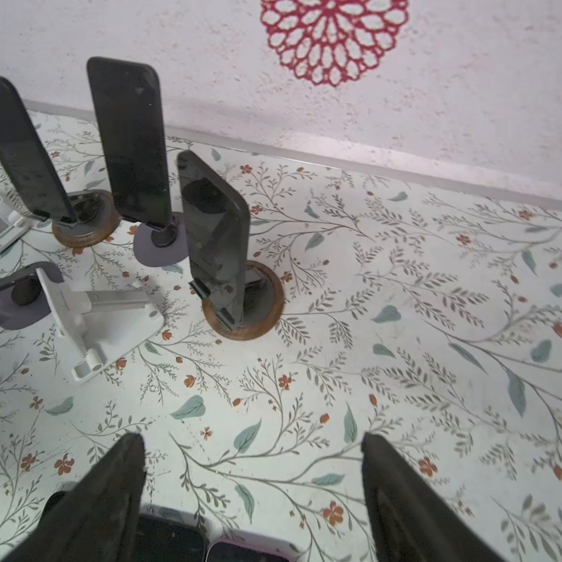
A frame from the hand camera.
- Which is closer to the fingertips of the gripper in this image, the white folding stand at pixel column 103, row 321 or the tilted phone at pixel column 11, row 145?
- The white folding stand.
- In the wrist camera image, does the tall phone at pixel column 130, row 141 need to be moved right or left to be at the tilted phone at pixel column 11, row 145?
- Left.
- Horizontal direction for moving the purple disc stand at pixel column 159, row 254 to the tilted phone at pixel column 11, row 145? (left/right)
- Left.
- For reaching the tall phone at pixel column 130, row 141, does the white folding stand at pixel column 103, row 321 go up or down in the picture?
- Up.
